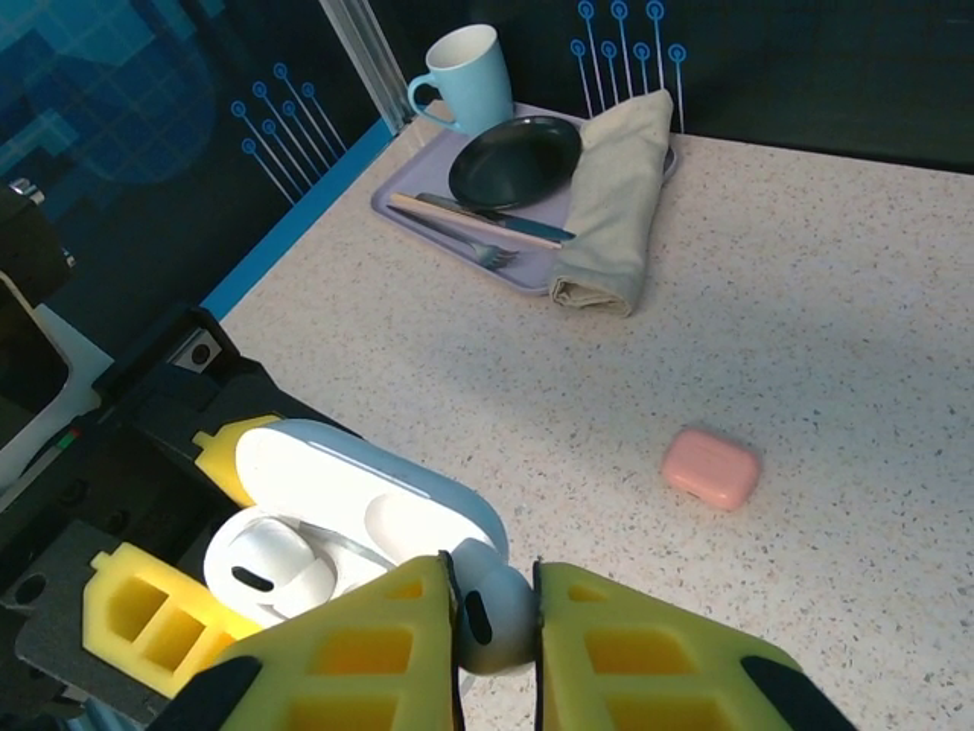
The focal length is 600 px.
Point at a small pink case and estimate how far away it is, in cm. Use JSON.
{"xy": [711, 466], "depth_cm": 39.3}
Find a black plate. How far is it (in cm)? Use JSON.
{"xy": [515, 160], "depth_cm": 66.1}
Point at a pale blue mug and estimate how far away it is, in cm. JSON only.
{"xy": [464, 78], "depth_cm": 64.5}
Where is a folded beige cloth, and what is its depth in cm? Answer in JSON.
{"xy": [617, 198], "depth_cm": 55.1}
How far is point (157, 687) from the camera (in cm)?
11.2
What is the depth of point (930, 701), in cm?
30.8
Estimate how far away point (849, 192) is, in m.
0.504
